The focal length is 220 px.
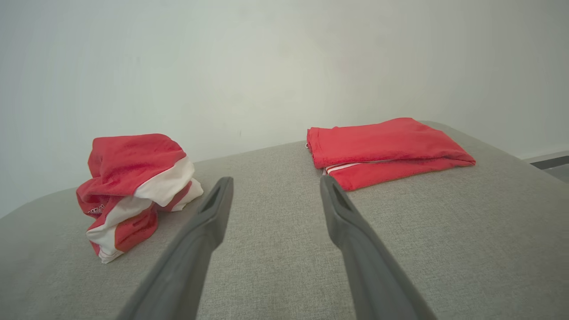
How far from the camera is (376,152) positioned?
0.974 ft

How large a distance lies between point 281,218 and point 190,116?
0.480 metres

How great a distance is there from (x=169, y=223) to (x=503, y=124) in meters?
0.899

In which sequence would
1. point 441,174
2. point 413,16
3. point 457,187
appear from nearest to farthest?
1. point 457,187
2. point 441,174
3. point 413,16

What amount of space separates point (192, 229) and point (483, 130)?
849 mm

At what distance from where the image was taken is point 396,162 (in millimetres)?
294

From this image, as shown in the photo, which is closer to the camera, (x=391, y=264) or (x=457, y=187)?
(x=391, y=264)

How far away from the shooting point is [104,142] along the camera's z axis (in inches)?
9.72

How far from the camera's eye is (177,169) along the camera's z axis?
0.272 metres

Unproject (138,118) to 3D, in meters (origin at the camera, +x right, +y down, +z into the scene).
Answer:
(-0.415, -0.163, 0.601)

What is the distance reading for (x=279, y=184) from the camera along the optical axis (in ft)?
1.062

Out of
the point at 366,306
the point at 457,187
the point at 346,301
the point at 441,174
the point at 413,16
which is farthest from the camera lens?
the point at 413,16

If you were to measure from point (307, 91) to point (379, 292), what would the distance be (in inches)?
22.95

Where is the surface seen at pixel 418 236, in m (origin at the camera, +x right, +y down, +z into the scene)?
(0.131, 0.059, 0.210)

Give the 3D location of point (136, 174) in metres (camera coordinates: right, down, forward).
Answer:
(-0.170, -0.002, 0.242)

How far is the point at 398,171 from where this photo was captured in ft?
0.932

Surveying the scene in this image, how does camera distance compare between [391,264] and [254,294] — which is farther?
[254,294]

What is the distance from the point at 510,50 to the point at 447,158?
0.536m

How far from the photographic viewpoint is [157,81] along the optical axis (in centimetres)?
56.0

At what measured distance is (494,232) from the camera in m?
0.197

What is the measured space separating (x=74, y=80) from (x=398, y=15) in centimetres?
84.7

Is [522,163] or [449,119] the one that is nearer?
[522,163]

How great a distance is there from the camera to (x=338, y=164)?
30.7 cm
